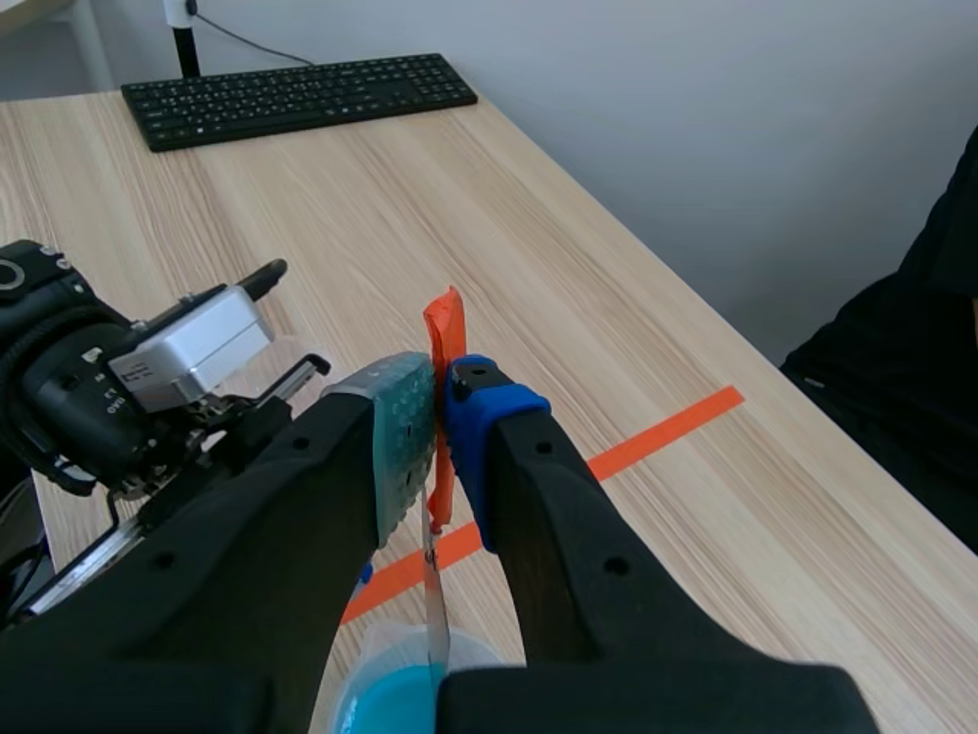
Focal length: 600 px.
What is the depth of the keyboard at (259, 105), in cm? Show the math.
Real size ≈ 40.8 cm
Endpoints: (135, 119), (464, 82)
Size in the image = √((464 − 135)² + (119 − 82)²) = 331 px
Distance = focal length × real size ÷ size in the image = 600 × 40.8 ÷ 331 = 74.0 cm
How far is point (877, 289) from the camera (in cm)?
83.0
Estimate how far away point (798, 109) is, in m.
0.83
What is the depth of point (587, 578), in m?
0.07
